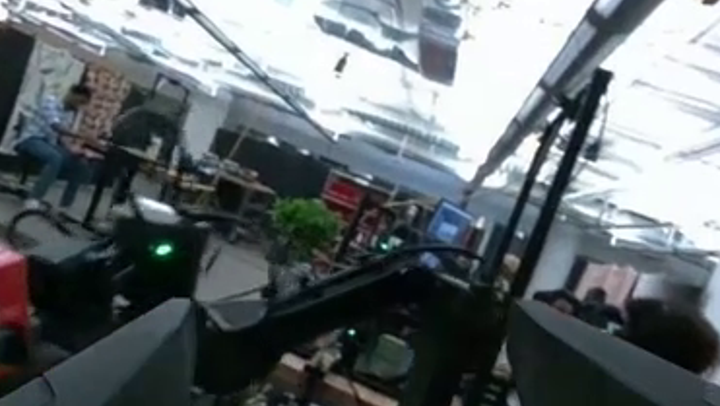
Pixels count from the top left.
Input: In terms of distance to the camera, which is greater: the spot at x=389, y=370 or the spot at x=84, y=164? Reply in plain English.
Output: Of the spot at x=389, y=370 and the spot at x=84, y=164, the one farther from the camera is the spot at x=84, y=164.
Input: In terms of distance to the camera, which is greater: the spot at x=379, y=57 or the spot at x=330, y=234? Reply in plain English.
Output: Of the spot at x=379, y=57 and the spot at x=330, y=234, the one farther from the camera is the spot at x=379, y=57.
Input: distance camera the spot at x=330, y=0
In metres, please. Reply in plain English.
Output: The distance between the camera and the spot at x=330, y=0 comes out to 5.34 m.
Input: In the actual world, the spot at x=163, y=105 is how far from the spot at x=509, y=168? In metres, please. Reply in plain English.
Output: The distance of the spot at x=163, y=105 from the spot at x=509, y=168 is about 2.99 m.
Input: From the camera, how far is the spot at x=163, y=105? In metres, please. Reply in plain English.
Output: The distance between the camera and the spot at x=163, y=105 comes out to 5.36 m.
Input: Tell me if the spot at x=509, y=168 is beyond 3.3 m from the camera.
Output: yes
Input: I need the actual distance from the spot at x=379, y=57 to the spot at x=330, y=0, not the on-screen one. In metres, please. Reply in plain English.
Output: The distance from the spot at x=379, y=57 to the spot at x=330, y=0 is 0.62 m.
